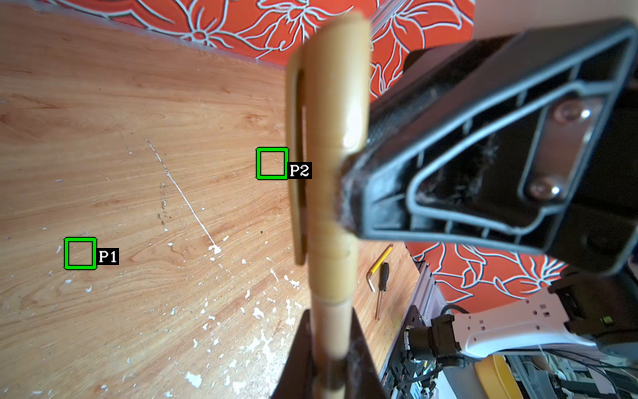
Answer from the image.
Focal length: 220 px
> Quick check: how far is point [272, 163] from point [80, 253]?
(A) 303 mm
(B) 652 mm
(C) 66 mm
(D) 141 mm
A
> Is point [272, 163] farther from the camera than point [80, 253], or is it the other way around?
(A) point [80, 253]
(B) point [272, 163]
B
